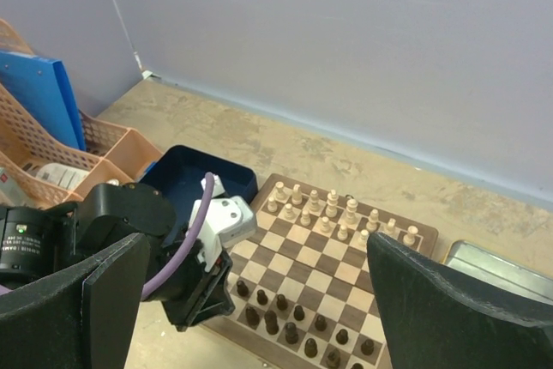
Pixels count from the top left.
Is the gripper currently to the right of the board located at <303, 264>, so that it must move left? Answer: Nope.
Looking down the gripper's axis, how far ahead of the tips is the board located at <303, 264>, in m? Answer: Approximately 0.190 m.
